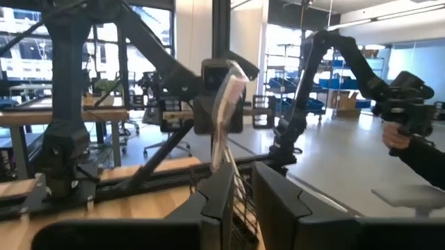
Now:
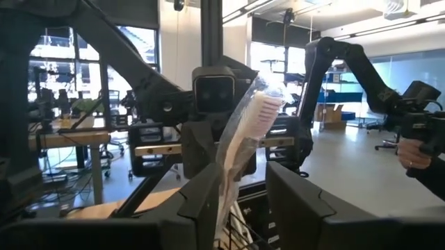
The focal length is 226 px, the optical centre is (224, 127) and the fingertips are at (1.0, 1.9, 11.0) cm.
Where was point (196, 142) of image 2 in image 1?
[203, 110]
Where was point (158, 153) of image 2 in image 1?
[178, 118]
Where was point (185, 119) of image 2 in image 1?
[196, 96]
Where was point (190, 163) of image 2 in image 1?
[199, 126]
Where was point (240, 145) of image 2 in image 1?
[224, 107]
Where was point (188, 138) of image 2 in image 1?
[197, 108]
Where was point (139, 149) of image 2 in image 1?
[165, 114]
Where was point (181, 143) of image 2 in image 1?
[193, 112]
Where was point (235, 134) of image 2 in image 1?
[221, 103]
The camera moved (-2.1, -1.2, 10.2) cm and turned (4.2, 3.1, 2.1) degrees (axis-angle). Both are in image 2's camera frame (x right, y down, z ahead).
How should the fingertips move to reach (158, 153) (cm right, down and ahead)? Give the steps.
In image 1: (178, 118)
Lens distortion: small
With the camera's turn undone = (178, 118) rotated by (-4.2, -3.1, -2.1) degrees = (165, 137)
Parallax in y = 137 − 153 = -16 px
Pixels from centre = 137 − 127 = 10 px
Depth = (focal length × move down − pixels from centre × move ahead) ÷ parallax = (226 × (-1.2) − 10 × 10.2) ÷ (-16) = (-271.2 − 102) ÷ (-16) = -373.2 ÷ (-16) = 23.3 cm
Right of the camera = (x − centre x) × depth ÷ focal length = (158 − 224) × 23.3 ÷ 226 = -6.8 cm
Down from the camera = (y − centre y) × depth ÷ focal length = (153 − 127) × 23.3 ÷ 226 = 2.7 cm
From the fingertips = (right, down, depth) − fingertips = (-6.8, 2.7, 23.3) − (1.0, 1.9, 11.0) = (-7.8, 0.8, 12.3) cm
Would closing now pinch that exact spot? no
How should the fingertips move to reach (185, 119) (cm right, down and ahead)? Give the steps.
In image 1: (196, 96)
Lens distortion: small
With the camera's turn undone = (196, 96) rotated by (-4.2, -3.1, -2.1) degrees = (183, 114)
Parallax in y = 114 − 119 = -5 px, too small to triangulate
Depth by eye ≈ 30.0 cm
Right of the camera = (x − centre x) × depth ÷ focal length = (185 − 224) × 30.0 ÷ 226 = -5.2 cm
Down from the camera = (y − centre y) × depth ÷ focal length = (119 − 127) × 30.0 ÷ 226 = -1.1 cm
From the fingertips = (right, down, depth) − fingertips = (-5.2, -1.1, 30.0) − (1.0, 1.9, 11.0) = (-6.2, -3.0, 19.0) cm
Would closing now pinch that exact spot? no
